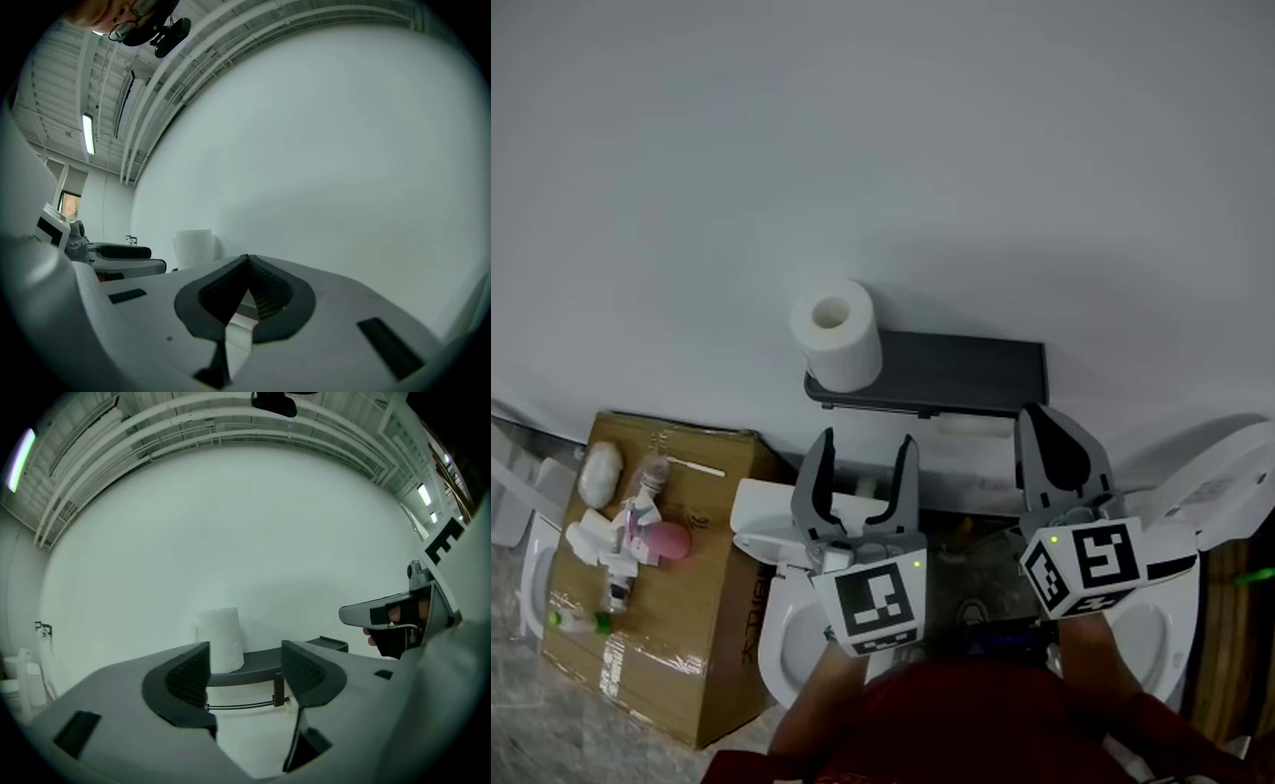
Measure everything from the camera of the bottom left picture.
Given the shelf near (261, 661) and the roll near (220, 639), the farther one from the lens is the shelf.
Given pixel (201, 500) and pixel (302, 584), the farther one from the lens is pixel (201, 500).
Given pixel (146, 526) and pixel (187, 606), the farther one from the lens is pixel (146, 526).
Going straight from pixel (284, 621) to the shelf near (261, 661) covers 4 inches.
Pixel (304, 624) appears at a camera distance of 10 inches.
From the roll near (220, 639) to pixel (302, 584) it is 9 inches.
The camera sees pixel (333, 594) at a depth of 11 inches.
